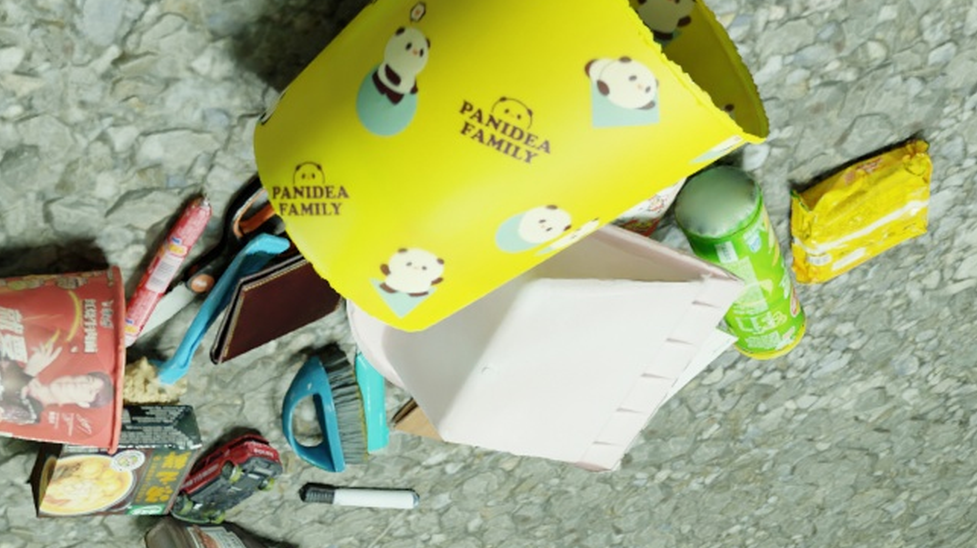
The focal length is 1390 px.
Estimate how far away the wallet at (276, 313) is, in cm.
106.5
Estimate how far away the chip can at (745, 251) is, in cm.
120.8
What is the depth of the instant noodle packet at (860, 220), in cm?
122.2
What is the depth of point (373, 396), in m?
1.24
